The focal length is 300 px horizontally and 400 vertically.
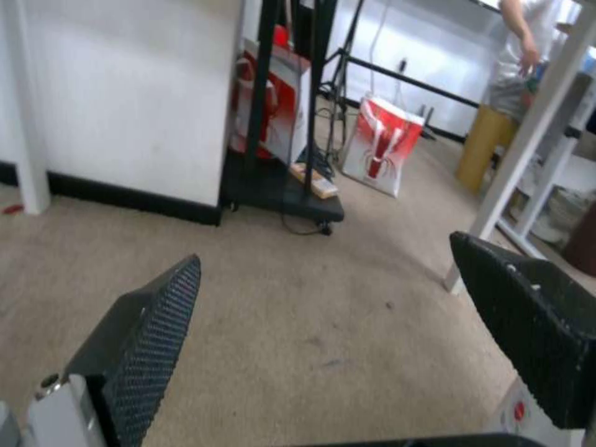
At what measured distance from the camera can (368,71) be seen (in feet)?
8.87

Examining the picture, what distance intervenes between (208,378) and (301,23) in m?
2.27

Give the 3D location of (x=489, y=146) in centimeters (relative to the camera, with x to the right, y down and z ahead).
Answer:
(117.7, -38.3, 183.2)

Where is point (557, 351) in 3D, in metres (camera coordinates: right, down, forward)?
(0.059, 0.021, 0.068)

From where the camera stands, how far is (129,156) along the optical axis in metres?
0.78

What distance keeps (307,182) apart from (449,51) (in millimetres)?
2454

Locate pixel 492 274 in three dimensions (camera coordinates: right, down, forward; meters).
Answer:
(0.058, 0.010, 0.089)

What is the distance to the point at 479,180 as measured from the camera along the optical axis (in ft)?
6.20

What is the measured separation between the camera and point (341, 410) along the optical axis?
0.57 metres

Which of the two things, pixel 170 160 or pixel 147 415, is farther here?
pixel 170 160

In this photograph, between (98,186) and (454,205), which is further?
(454,205)

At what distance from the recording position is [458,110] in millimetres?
2970

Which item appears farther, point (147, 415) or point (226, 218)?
point (226, 218)

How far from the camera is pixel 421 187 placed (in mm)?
1688

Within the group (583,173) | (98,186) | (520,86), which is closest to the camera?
(98,186)

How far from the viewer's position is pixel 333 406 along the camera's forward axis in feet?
1.89

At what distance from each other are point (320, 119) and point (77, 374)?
2.13m

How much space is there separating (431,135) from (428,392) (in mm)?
2558

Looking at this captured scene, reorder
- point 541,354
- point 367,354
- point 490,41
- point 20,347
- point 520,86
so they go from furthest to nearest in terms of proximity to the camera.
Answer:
point 490,41
point 520,86
point 367,354
point 20,347
point 541,354

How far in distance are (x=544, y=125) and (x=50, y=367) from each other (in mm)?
1134

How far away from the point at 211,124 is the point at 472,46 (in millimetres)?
2884

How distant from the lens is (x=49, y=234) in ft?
2.25

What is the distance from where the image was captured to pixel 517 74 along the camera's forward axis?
1.74 meters
